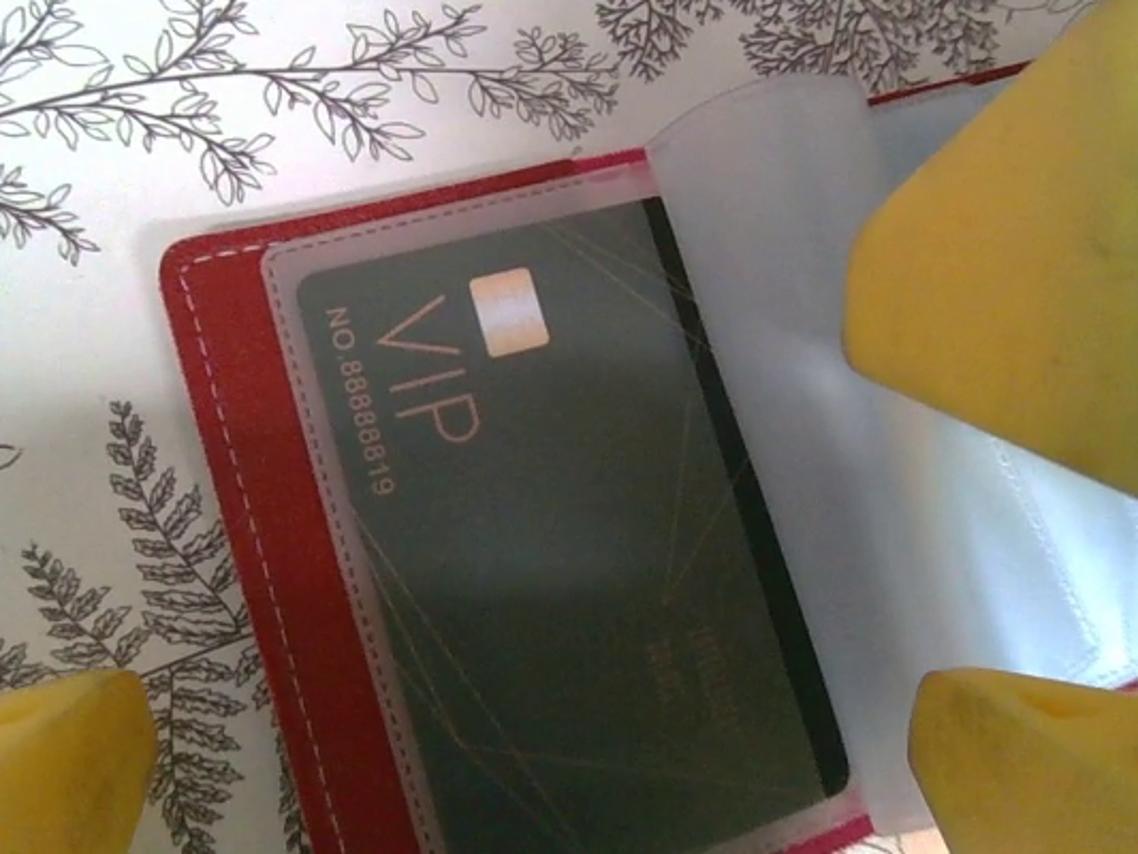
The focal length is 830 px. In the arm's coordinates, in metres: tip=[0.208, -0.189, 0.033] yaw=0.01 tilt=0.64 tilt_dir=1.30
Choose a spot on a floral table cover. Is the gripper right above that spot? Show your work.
Floral table cover: at (105, 71)
Spot straight below the gripper: (542, 684)
Offset right in the image ~ -0.060 m
Offset up in the image ~ 0.084 m
Image right, in the arm's axes = (cos(yaw), sin(yaw)) = (cos(0.01), sin(0.01)) = (1.000, 0.010)
Image up, in the arm's axes = (-sin(yaw), cos(yaw)) = (-0.010, 1.000)
Move = offset right * image right + offset up * image up = -0.060 * (1.000, 0.010) + 0.084 * (-0.010, 1.000) = (-0.061, 0.083) m
Target = tip + move = (0.208, -0.189) + (-0.061, 0.083) = (0.147, -0.106) m
Distance to move = sqrt((-0.061)**2 + 0.083**2) = 0.103 m
Lined up (within 0.02 m)? 0.103 >= 0.02, so no
